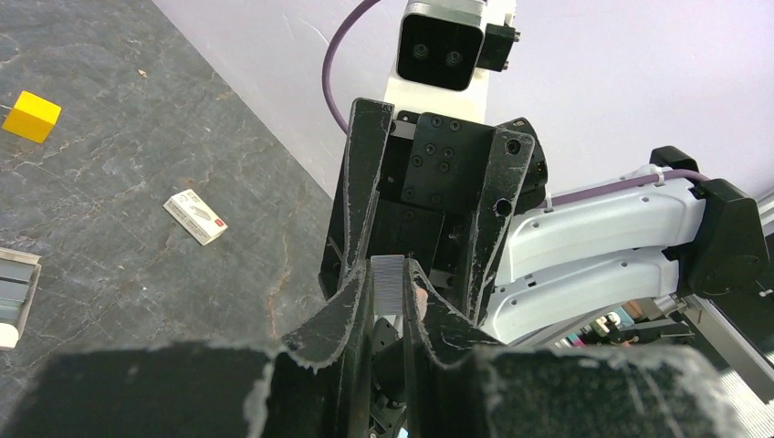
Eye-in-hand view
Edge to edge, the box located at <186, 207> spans 3.0 centimeters.
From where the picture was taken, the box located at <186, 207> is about 38.3 centimeters away.
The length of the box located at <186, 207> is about 5.8 centimeters.
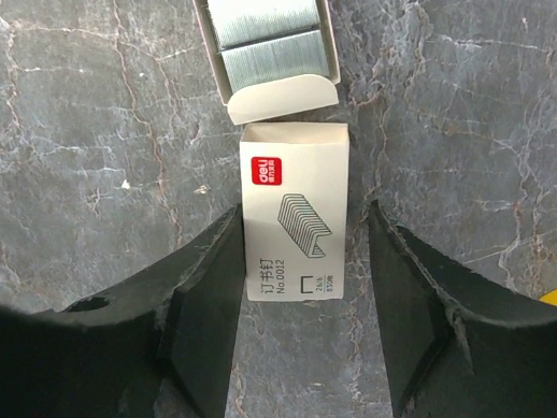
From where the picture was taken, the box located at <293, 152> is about 12.6 centimeters away.
